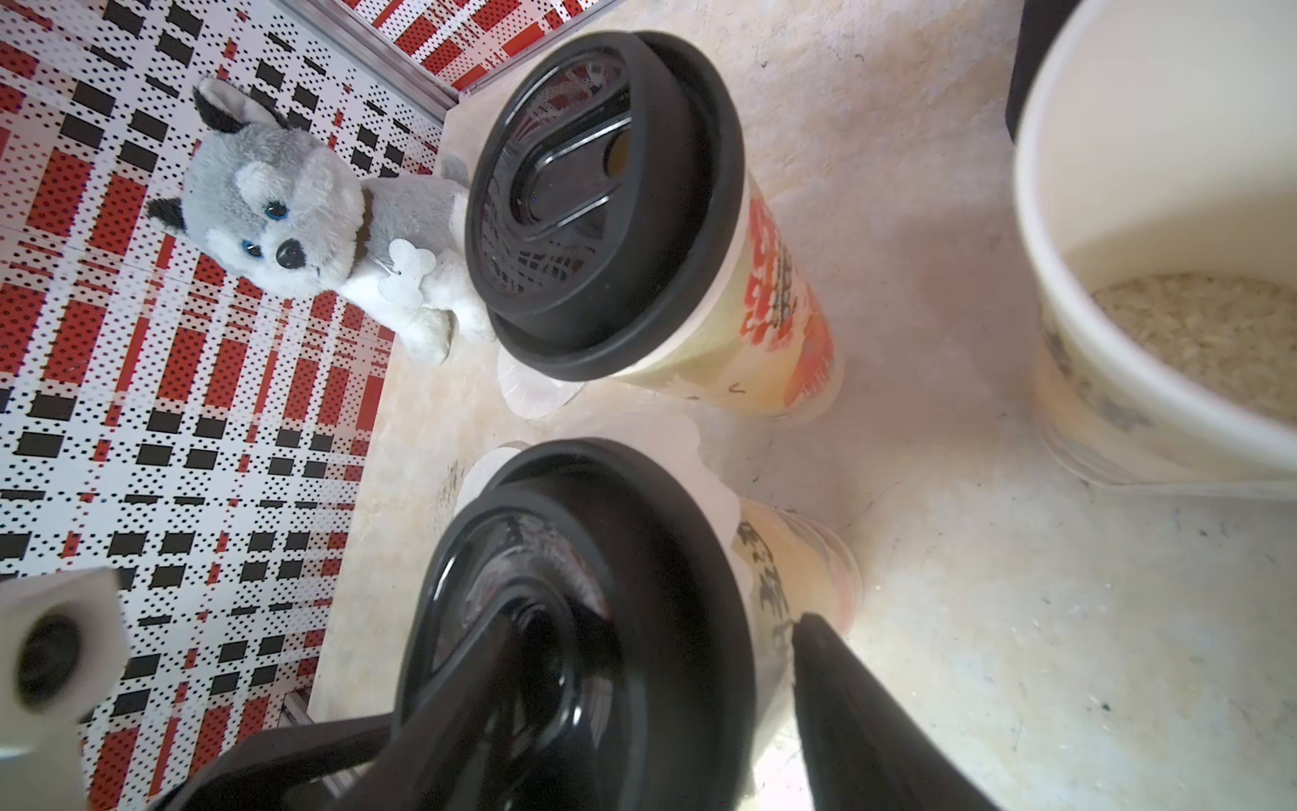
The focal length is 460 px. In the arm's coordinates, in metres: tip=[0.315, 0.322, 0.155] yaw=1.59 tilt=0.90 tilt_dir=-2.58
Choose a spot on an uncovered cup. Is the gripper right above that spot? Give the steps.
Uncovered cup: pixel (1123, 74)
Going straight down, the gripper lands at: (655, 658)
Offset right in the picture ≈ 0.085 m
Offset up in the picture ≈ 0.083 m
Picture right, in the arm's axes = (cos(yaw), sin(yaw)) = (cos(1.59), sin(1.59)) = (-0.019, 1.000)
Picture up, in the arm's axes = (-sin(yaw), cos(yaw)) = (-1.000, -0.019)
Move = offset right · picture right + offset up · picture up = 0.085 · (-0.019, 1.000) + 0.083 · (-1.000, -0.019) = (-0.085, 0.083) m
Goal = tip + move = (0.315, 0.322) + (-0.085, 0.083) = (0.230, 0.405) m
Length of the move = √((-0.085)² + 0.083²) = 0.119 m
Lined up (within 0.02 m)? 0.119 ≥ 0.02, so no
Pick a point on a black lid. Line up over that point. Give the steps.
Black lid: pixel (605, 195)
Going straight down, the gripper lands at: (655, 658)
Offset right in the picture ≈ 0.003 m
Offset up in the picture ≈ 0.088 m
Picture right, in the arm's axes = (cos(yaw), sin(yaw)) = (cos(1.59), sin(1.59)) = (-0.019, 1.000)
Picture up, in the arm's axes = (-sin(yaw), cos(yaw)) = (-1.000, -0.019)
Move = offset right · picture right + offset up · picture up = 0.003 · (-0.019, 1.000) + 0.088 · (-1.000, -0.019) = (-0.088, 0.001) m
Goal = tip + move = (0.315, 0.322) + (-0.088, 0.001) = (0.227, 0.323) m
Length of the move = √((-0.088)² + 0.001²) = 0.088 m
Lined up already (within 0.02 m)? 0.088 ≥ 0.02, so no
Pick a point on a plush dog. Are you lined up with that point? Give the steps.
Plush dog: pixel (308, 229)
Going straight down, the gripper lands at: (655, 658)
Offset right in the picture ≈ -0.321 m
Offset up in the picture ≈ 0.224 m
Picture right, in the arm's axes = (cos(yaw), sin(yaw)) = (cos(1.59), sin(1.59)) = (-0.019, 1.000)
Picture up, in the arm's axes = (-sin(yaw), cos(yaw)) = (-1.000, -0.019)
Move = offset right · picture right + offset up · picture up = -0.321 · (-0.019, 1.000) + 0.224 · (-1.000, -0.019) = (-0.218, -0.325) m
Goal = tip + move = (0.315, 0.322) + (-0.218, -0.325) = (0.097, -0.003) m
Length of the move = √((-0.218)² + (-0.325)²) = 0.391 m
Lined up (within 0.02 m)? 0.391 ≥ 0.02, so no
